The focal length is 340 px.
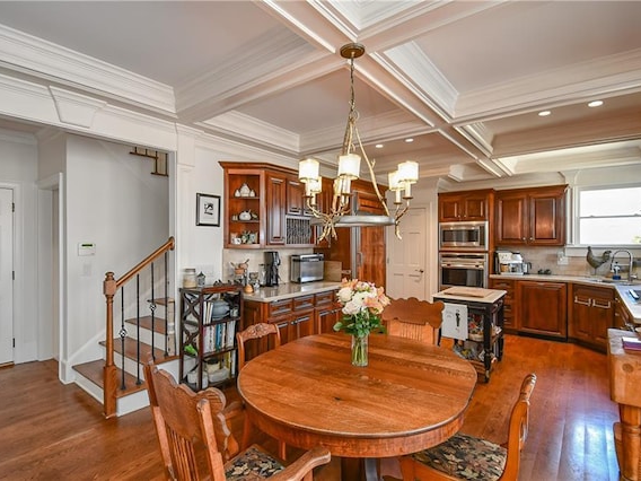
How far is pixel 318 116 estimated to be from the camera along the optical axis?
11.9ft

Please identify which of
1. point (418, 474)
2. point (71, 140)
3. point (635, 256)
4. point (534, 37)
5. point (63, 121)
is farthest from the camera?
point (635, 256)

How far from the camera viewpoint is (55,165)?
3.78 m

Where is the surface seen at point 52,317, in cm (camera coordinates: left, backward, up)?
(334, -425, -96)

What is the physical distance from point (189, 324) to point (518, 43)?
137 inches

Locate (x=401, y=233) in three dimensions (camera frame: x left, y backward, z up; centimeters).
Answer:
(-157, -660, 14)

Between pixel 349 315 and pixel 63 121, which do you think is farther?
pixel 63 121

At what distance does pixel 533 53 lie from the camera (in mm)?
2372

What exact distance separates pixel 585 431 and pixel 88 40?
4.52 m

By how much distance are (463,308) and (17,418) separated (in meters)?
4.09

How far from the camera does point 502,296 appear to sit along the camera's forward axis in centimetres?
392

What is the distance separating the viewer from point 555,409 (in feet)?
9.64

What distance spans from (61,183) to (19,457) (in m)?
2.54

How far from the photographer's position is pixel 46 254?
4251 millimetres

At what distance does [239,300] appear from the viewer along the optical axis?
11.1 feet

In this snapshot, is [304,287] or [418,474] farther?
[304,287]

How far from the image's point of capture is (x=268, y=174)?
3868 millimetres

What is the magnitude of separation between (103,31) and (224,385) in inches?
118

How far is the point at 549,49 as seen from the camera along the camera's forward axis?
2311 millimetres

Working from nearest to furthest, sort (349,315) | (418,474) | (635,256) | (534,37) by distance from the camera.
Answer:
(418,474) < (349,315) < (534,37) < (635,256)

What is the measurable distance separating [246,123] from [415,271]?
4.06 metres

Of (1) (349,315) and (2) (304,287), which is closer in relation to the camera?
(1) (349,315)

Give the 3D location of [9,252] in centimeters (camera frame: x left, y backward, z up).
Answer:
(365, -401, -14)
